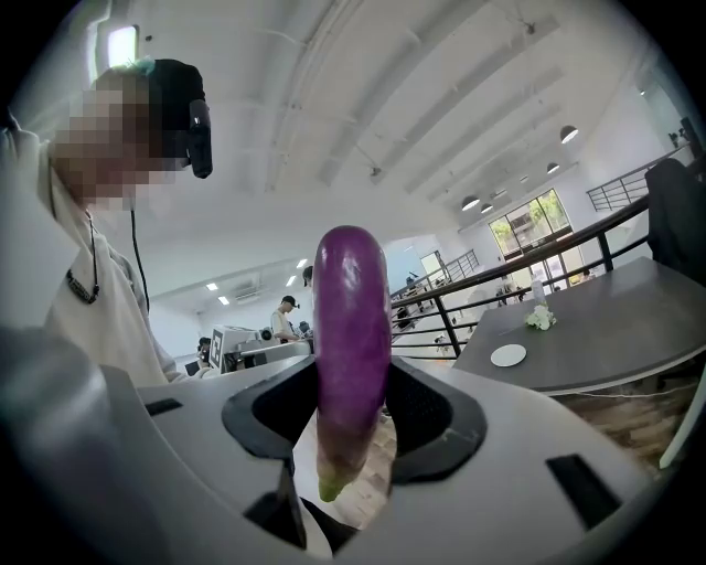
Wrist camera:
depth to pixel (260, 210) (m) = 2.31
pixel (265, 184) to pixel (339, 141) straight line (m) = 1.38
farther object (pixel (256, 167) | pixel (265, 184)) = pixel (265, 184)
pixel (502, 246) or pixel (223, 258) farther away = pixel (502, 246)
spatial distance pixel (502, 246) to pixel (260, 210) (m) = 8.18
